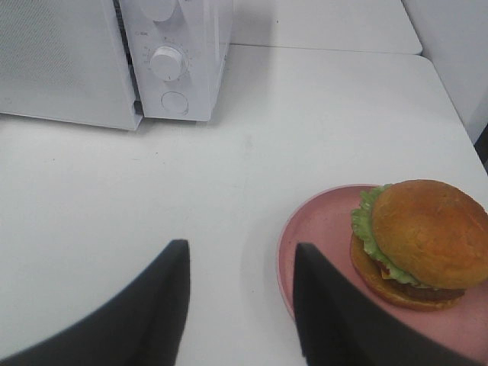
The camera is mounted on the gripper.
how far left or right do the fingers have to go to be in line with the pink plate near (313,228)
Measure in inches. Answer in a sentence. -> Measured left/right from the fingertips, the pink plate near (313,228) sits 3.1 inches right.
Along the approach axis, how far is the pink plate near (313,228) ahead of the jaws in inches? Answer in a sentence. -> Along where the gripper points, the separation between its tips and the pink plate near (313,228) is 10.2 inches.
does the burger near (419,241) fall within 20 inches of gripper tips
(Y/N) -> Y
